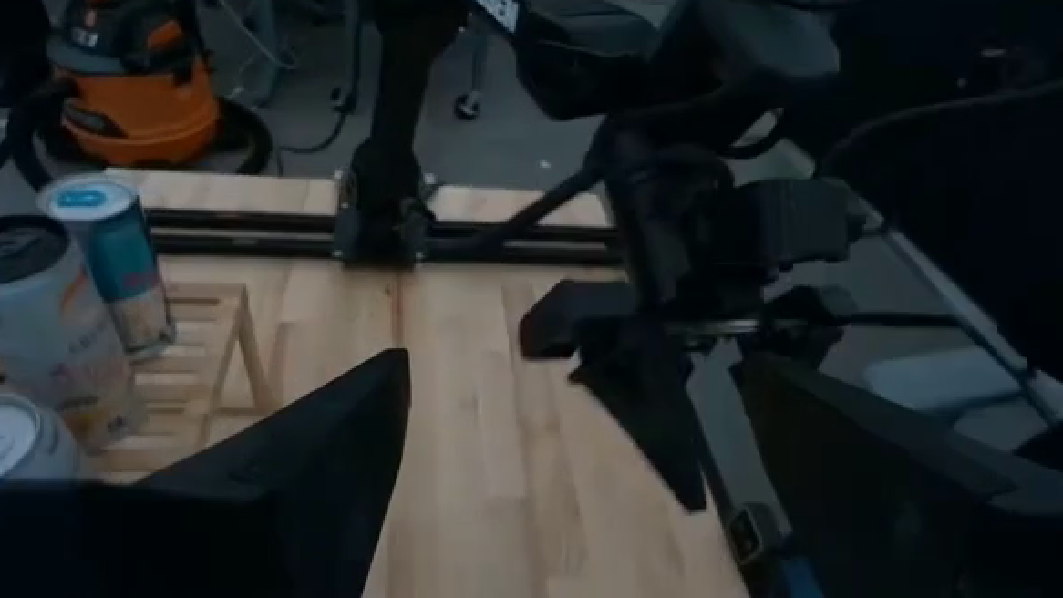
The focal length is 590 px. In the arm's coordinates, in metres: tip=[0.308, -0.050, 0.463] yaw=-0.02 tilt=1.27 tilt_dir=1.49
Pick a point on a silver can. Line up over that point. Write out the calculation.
Silver can: pixel (10, 440)
Going straight down, the gripper lands: below the picture
Error right in the picture ≈ -0.223 m
Error up in the picture ≈ 0.092 m
Picture right, in the arm's axes = (cos(yaw), sin(yaw)) = (cos(-0.02), sin(-0.02)) = (1.000, -0.020)
Picture up, in the arm's axes = (-sin(yaw), cos(yaw)) = (0.020, 1.000)
Move = error right × picture right + error up × picture up = -0.223 × (1.000, -0.020) + 0.092 × (0.020, 1.000) = (-0.221, 0.096) m
Target = tip + move = (0.308, -0.050) + (-0.221, 0.096) = (0.087, 0.046) m
Length of the move = √((-0.221)² + 0.096²) = 0.241 m
Lined up to begin with (within 0.02 m)? 0.241 ≥ 0.02, so no
